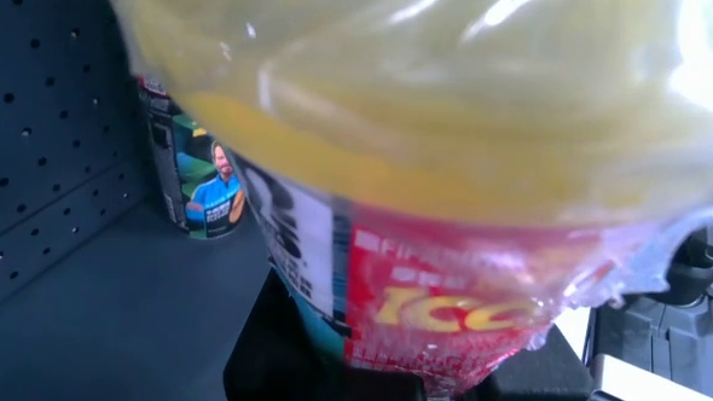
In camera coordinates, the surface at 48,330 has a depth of 10.6 in.
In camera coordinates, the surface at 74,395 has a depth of 9.7 in.
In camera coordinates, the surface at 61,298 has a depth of 11.3 in.
